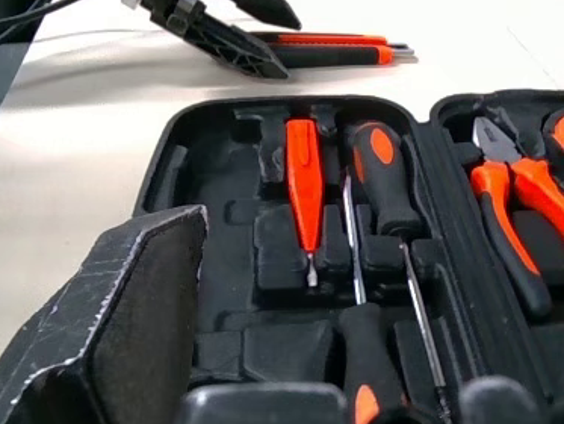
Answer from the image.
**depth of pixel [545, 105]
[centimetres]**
35.5 cm

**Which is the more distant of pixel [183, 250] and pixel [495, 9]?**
pixel [495, 9]

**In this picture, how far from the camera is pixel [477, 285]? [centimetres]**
24.4 cm

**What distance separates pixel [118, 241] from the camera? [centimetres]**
7.7 cm

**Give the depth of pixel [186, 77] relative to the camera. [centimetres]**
43.1 cm

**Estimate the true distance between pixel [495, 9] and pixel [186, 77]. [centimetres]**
29.8 cm

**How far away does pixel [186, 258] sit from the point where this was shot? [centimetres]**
9.1 cm

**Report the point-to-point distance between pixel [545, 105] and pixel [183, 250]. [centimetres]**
32.7 cm

